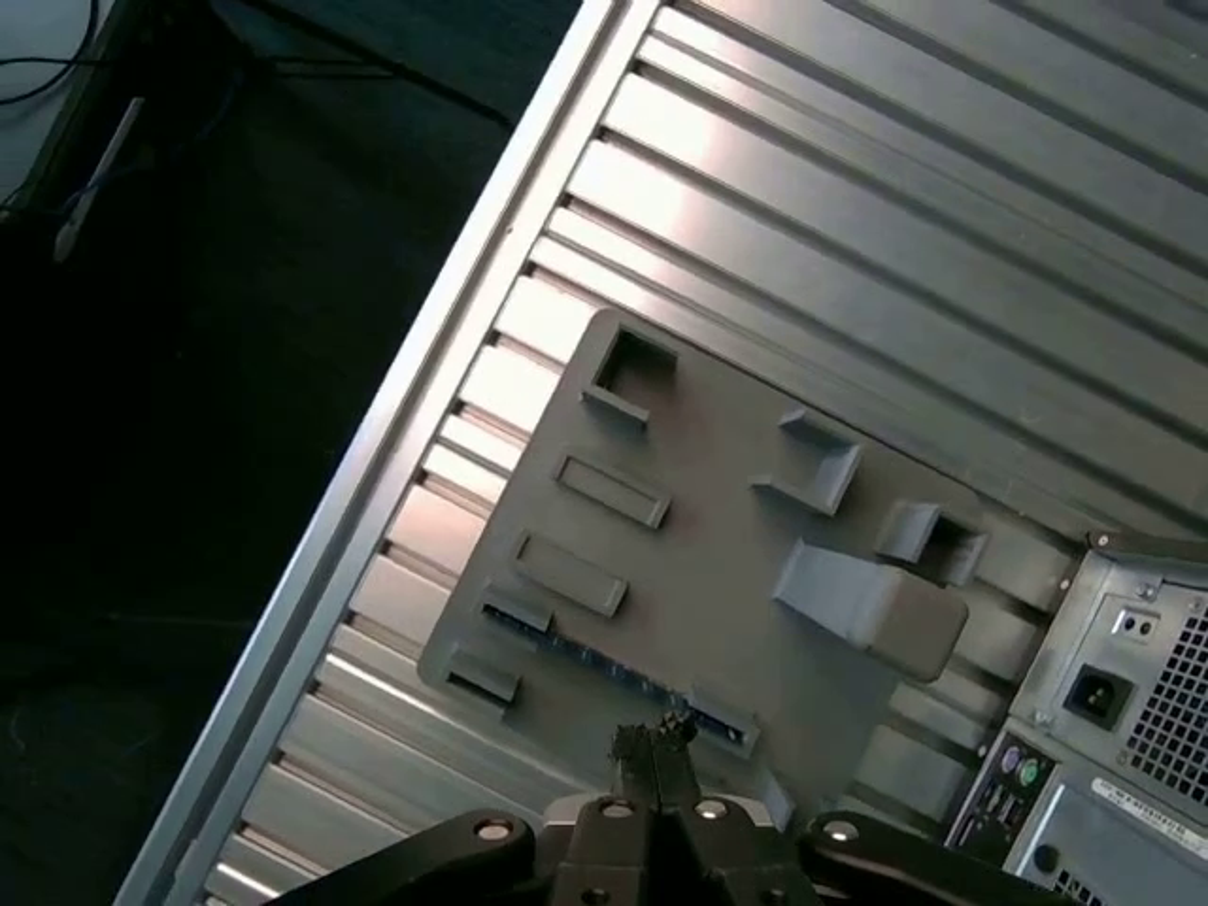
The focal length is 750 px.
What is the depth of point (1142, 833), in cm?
26.7
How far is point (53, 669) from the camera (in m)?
1.175
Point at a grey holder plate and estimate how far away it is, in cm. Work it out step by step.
Position in the image: (610, 603)
Opposite edges: (507, 490), (893, 688)
Size in the image = √((893 - 507)² + (688 - 490)²) = 434 px
True size ≈ 21.7 cm
Depth = focal length × true size / size in the image = 750 × 21.7 / 434 = 37.5 cm
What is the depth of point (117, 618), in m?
1.179
